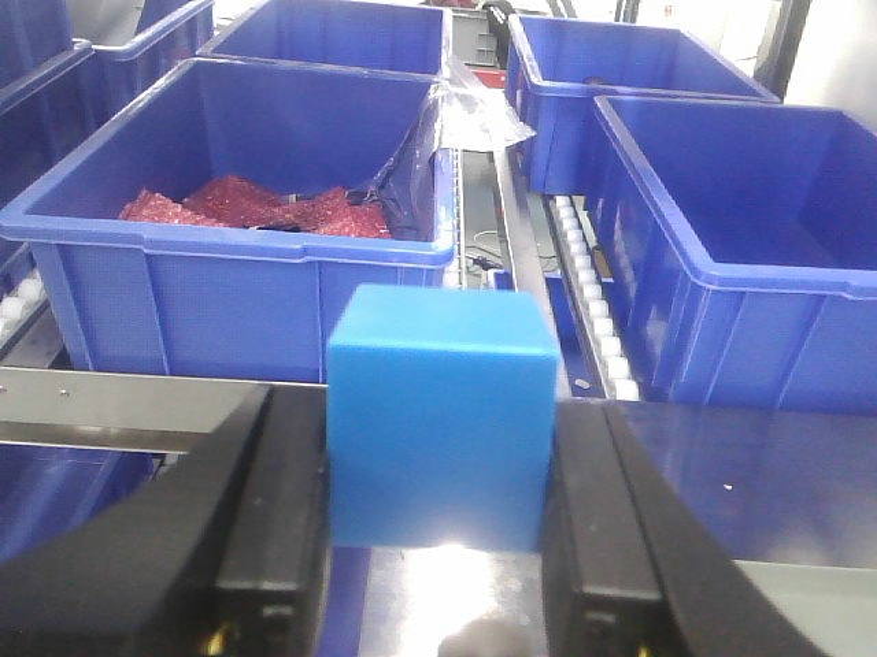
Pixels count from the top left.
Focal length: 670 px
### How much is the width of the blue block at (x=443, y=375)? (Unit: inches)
approx. 1.3 in

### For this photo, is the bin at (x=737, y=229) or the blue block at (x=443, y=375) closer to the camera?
the blue block

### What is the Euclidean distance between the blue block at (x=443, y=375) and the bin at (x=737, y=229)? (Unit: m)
approx. 0.964 m

